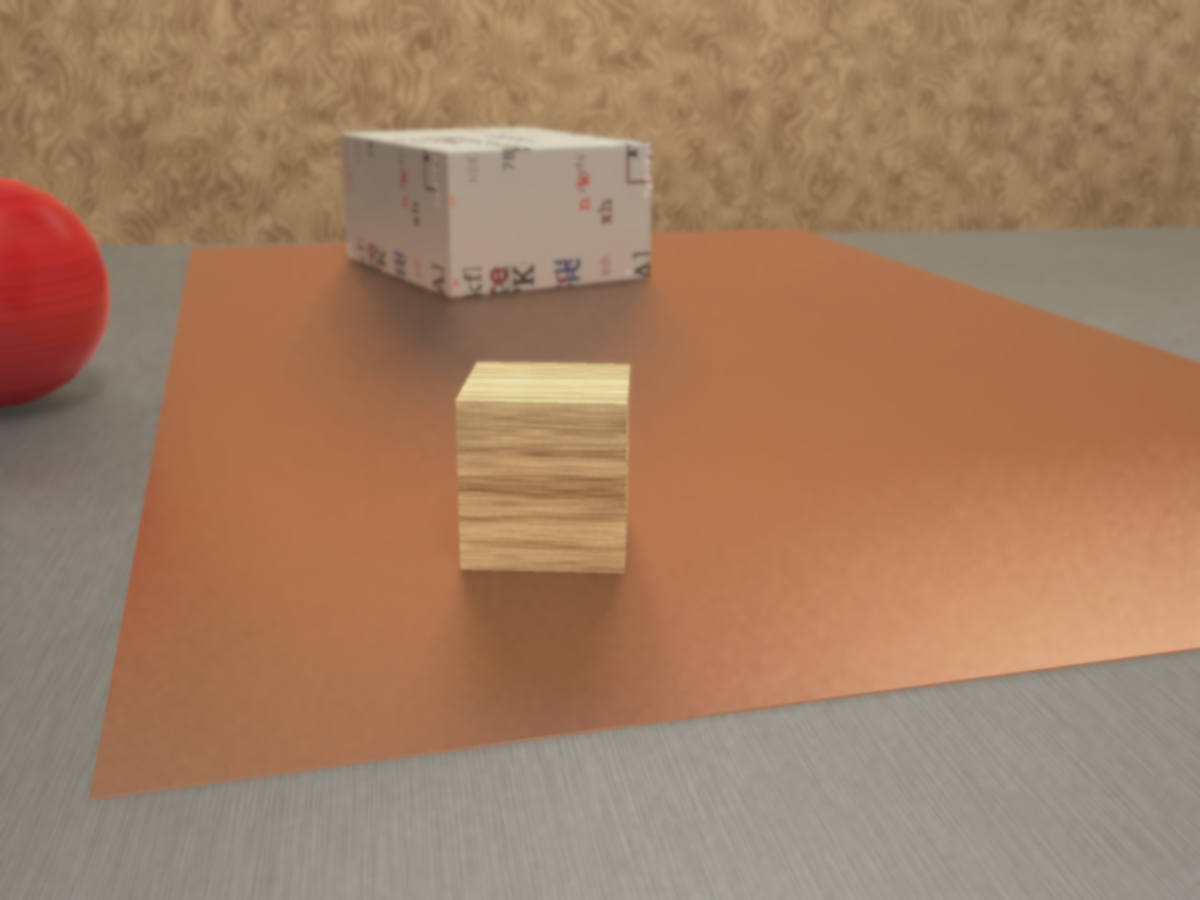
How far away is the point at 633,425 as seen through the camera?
0.331 meters

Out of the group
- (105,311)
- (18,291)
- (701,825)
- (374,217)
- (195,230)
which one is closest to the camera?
(701,825)

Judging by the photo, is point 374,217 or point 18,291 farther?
point 374,217

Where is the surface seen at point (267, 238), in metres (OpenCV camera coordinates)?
(-0.203, -0.129, 0.780)

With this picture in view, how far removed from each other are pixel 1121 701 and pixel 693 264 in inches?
15.61

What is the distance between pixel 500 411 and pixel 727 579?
0.171ft

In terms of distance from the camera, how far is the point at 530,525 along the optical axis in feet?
0.776

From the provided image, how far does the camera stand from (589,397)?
0.762 feet

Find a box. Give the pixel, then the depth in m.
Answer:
(497, 208), 0.490 m

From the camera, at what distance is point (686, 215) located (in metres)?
0.819

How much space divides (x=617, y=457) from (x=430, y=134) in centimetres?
36.0

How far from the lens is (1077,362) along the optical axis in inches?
15.74

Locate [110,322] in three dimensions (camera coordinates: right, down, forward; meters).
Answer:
(-0.172, -0.045, 0.448)

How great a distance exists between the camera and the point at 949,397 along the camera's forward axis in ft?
1.178

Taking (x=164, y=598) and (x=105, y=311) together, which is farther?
(x=105, y=311)

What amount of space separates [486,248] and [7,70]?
402 mm

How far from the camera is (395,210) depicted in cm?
52.3

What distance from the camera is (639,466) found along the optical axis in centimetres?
29.9
